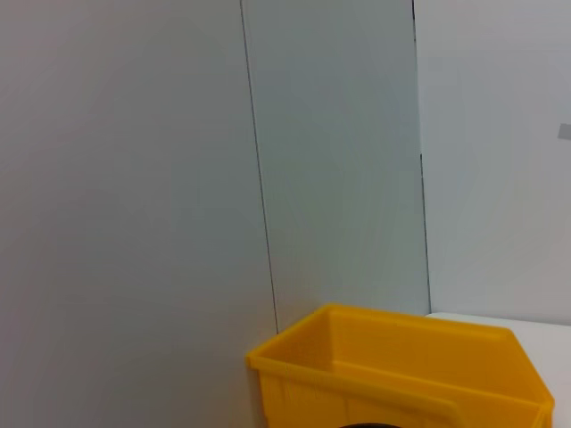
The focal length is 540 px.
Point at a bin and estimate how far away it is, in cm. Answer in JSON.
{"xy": [350, 366], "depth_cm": 55.9}
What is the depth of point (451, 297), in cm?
83.7
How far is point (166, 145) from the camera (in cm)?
38.3
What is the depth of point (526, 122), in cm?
72.2
